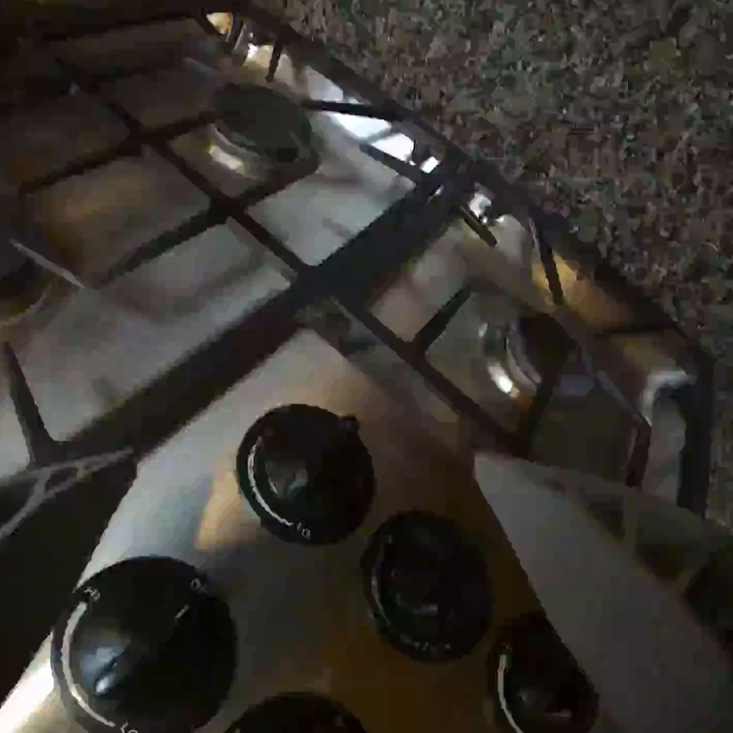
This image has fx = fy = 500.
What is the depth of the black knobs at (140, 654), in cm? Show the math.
Real span: about 6.9 cm
Endpoints: (56, 685), (233, 620)
Apparent span = sqrt((233 - 56)^2 + (685 - 620)^2) = 189 px
Depth = focal length * real span / apparent span = 500 * 6.9 / 189 = 18.3 cm
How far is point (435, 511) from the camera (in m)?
0.246
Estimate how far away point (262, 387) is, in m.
0.258
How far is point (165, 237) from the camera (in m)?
0.268
